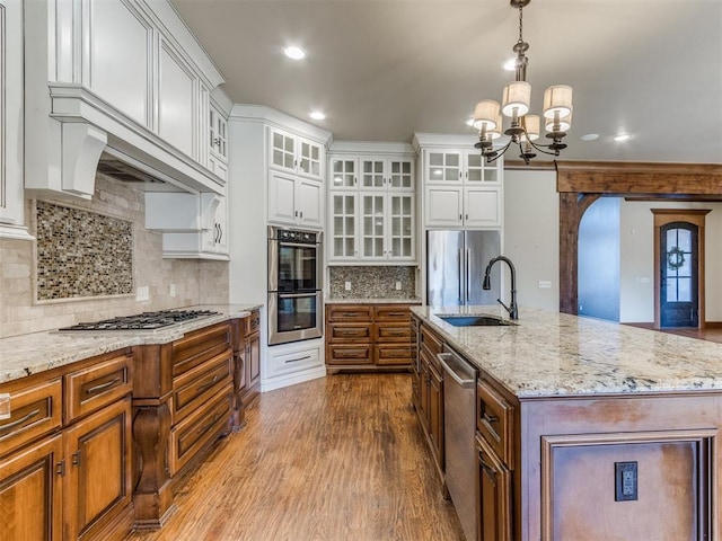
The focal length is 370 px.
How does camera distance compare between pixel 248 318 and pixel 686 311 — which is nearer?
pixel 248 318

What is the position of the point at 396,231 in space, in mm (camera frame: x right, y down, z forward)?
(471, -516, 4859)

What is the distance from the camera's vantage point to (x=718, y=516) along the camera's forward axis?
3.34 feet

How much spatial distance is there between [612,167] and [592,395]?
564 centimetres

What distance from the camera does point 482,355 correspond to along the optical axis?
1.31 m

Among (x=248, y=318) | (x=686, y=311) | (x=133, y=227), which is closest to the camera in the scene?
(x=133, y=227)

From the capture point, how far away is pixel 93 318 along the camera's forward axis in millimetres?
2199

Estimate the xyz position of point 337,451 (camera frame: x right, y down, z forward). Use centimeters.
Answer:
(-16, 124, 251)

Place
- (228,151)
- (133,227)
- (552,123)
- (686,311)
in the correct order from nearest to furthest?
(552,123) → (133,227) → (228,151) → (686,311)

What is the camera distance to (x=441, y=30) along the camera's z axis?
8.22 ft

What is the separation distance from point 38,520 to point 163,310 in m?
1.88

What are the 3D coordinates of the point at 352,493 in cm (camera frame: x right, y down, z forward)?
(-5, 124, 203)

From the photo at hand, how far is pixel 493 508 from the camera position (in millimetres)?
1135

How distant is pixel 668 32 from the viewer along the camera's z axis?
252 centimetres

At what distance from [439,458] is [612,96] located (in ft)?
11.8

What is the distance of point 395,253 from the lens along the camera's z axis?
4828 mm

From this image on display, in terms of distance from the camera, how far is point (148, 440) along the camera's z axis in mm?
1757

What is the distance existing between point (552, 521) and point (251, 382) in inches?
107

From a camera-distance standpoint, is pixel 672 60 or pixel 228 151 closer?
pixel 672 60

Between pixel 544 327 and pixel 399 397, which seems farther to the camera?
pixel 399 397

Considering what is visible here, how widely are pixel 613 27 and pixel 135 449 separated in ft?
12.4

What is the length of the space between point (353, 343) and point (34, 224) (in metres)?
3.21

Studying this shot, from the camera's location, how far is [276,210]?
384 centimetres
